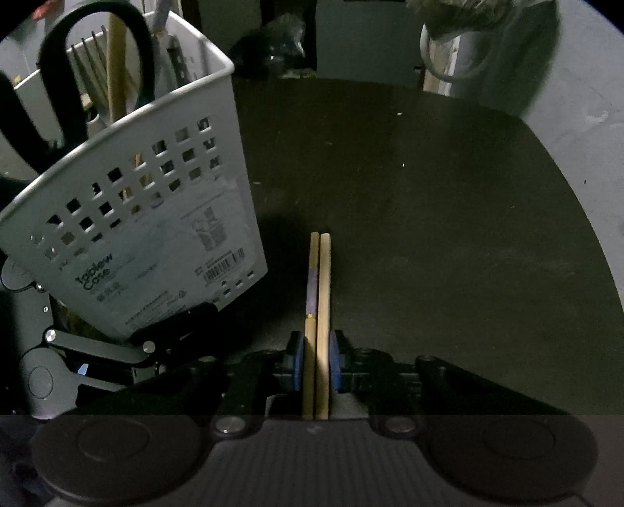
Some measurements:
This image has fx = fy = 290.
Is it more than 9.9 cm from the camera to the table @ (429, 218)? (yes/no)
Yes.
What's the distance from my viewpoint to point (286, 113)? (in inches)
Approximately 13.9 in.
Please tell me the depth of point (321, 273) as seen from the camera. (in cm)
It's 20.3 cm away.
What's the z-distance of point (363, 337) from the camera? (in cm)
The camera is 18.2 cm from point (363, 337).
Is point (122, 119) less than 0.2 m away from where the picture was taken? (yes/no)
Yes.
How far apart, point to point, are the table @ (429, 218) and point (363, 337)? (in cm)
roughly 12.5 cm
